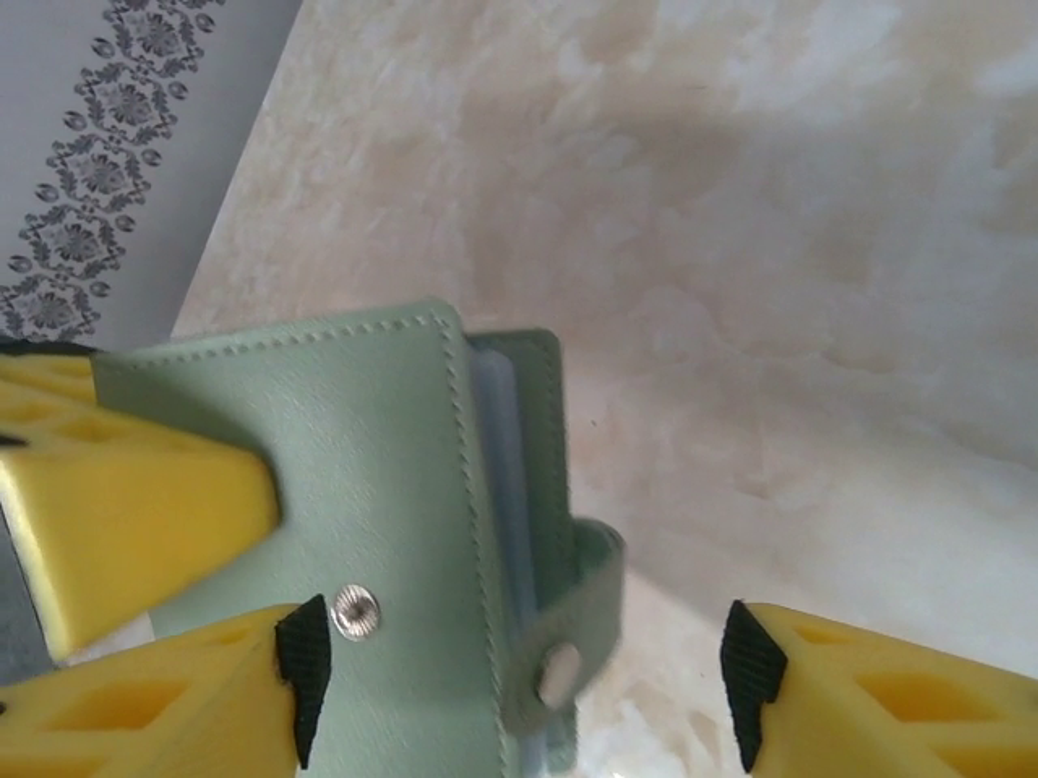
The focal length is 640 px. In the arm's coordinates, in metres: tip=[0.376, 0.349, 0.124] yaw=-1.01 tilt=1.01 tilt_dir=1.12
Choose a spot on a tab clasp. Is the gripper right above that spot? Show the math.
Tab clasp: at (560, 670)
Spot straight below the gripper: (551, 636)
Offset right in the image ≈ -0.001 m
Offset up in the image ≈ -0.005 m
Image right, in the arm's axes = (cos(yaw), sin(yaw)) = (cos(-1.01), sin(-1.01)) = (0.532, -0.847)
Image up, in the arm's axes = (-sin(yaw), cos(yaw)) = (0.847, 0.532)
Move = offset right × image right + offset up × image up = -0.001 × (0.532, -0.847) + (-0.005) × (0.847, 0.532) = (-0.005, -0.002) m
New position = tip + move = (0.376, 0.349) + (-0.005, -0.002) = (0.371, 0.347) m
Distance to move = √((-0.005)² + (-0.002)²) = 0.005 m
Lined up (within 0.02 m)? 0.005 < 0.02, so yes
